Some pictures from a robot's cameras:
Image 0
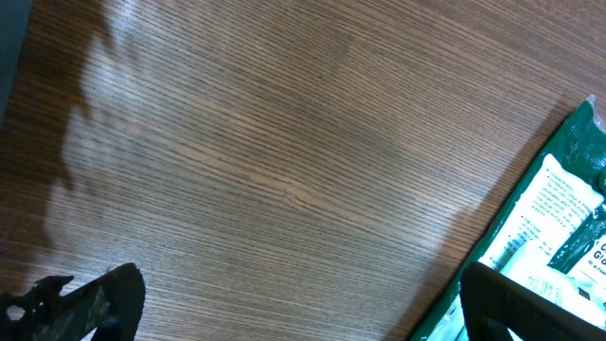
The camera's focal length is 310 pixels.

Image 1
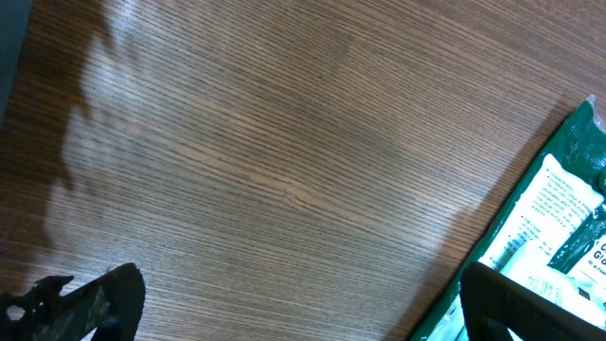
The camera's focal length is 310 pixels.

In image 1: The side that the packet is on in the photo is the right.
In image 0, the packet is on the right.
